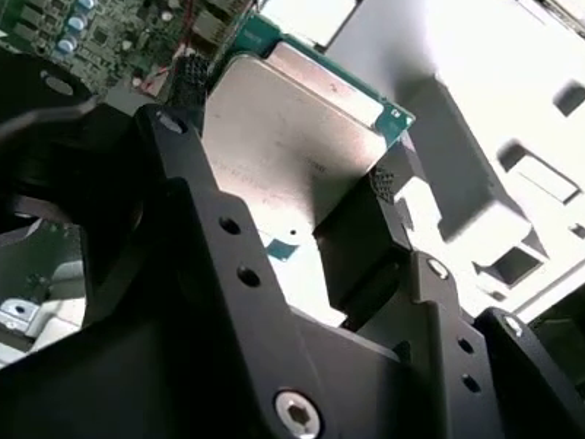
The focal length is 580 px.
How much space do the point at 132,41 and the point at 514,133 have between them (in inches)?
9.75

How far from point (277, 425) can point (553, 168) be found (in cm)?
38.8

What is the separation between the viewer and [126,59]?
1.113 feet

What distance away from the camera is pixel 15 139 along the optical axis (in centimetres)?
9.3

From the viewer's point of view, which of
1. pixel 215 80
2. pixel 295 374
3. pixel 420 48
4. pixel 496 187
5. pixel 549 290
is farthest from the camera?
pixel 549 290

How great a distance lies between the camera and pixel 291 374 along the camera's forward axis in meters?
0.071

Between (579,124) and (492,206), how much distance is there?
0.551 ft

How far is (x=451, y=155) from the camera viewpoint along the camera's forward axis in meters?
0.309

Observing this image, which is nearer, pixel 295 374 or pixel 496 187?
pixel 295 374

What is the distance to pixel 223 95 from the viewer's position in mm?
143

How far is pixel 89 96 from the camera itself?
10.9cm

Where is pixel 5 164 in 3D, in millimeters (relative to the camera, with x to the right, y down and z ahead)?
(-52, -10, 101)

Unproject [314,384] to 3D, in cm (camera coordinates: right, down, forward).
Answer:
(0.3, 2.1, 7.3)

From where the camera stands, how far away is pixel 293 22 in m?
0.340

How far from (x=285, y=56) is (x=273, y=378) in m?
0.094

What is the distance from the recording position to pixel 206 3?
1.046 ft

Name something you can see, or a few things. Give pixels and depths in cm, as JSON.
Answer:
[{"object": "cpu", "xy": [280, 124], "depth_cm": 14.9}]

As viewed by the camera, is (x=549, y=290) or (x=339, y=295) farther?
(x=549, y=290)
